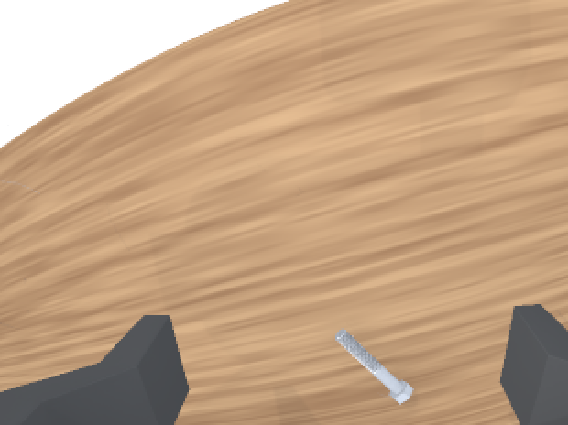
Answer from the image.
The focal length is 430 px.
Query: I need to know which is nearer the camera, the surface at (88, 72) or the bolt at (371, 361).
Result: the bolt at (371, 361)
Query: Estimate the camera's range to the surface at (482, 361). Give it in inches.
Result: roughly 4.5 inches
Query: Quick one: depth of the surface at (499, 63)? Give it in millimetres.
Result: roughly 89 millimetres
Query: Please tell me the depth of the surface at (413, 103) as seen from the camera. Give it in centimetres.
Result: roughly 9.6 centimetres
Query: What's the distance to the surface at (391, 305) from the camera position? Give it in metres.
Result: roughly 0.113 metres
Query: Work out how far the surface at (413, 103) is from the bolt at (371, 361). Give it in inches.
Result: roughly 2.8 inches
